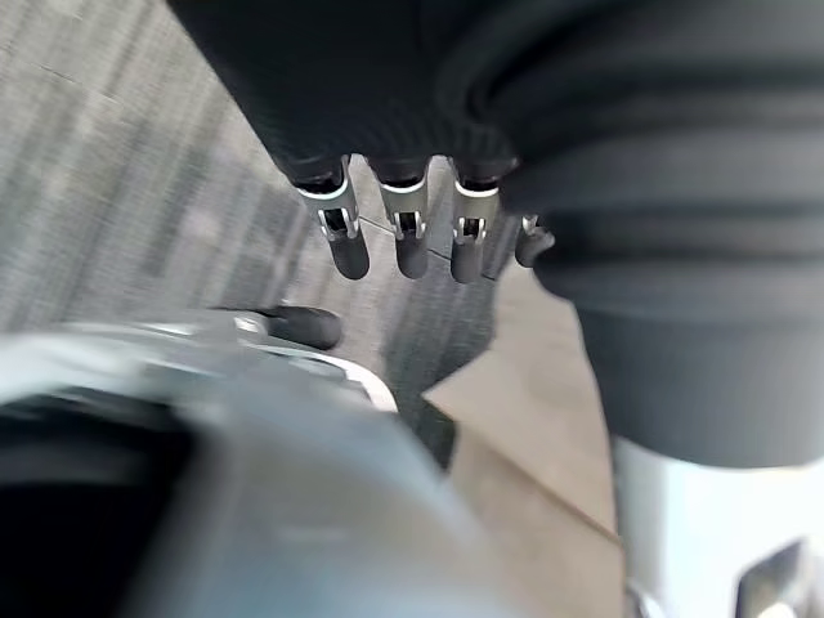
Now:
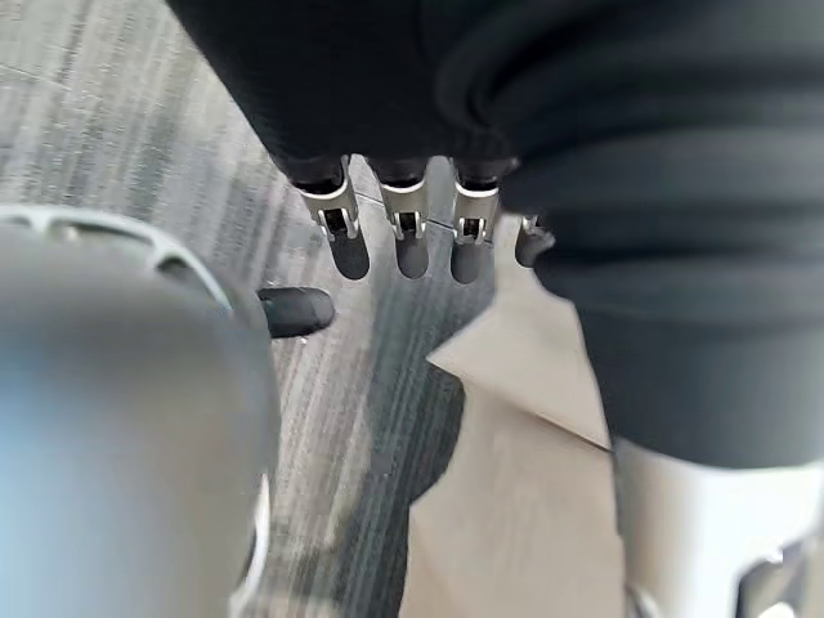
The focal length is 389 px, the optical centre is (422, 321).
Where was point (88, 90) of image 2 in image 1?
[134, 106]
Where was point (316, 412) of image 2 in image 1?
hidden
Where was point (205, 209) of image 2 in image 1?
[231, 225]
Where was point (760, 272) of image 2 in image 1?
on the gripper
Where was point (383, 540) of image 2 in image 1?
hidden
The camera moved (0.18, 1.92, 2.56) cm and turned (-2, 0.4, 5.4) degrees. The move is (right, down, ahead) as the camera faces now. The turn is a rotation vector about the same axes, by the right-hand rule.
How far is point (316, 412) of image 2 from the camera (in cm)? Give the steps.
Match in image 1: hidden, so can't triangulate
Depth by eye ~ 54.3 cm
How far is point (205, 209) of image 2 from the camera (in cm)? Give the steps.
Match in image 1: (231, 225)
Lens distortion: small
Corrected for the turn = (231, 225) rotated by (2, -0.4, -5.4) degrees = (217, 229)
Disparity in y = 229 - 209 = 20 px
Pixels from centre = 229 - 321 = -92 px
Depth = (focal length * move down - pixels from centre * move ahead) / disparity = (389 * 1.92 - (-92) * 2.56) / 20 = (746.88 - (-235.52)) / 20 = 982.4 / 20 = 49.1 cm
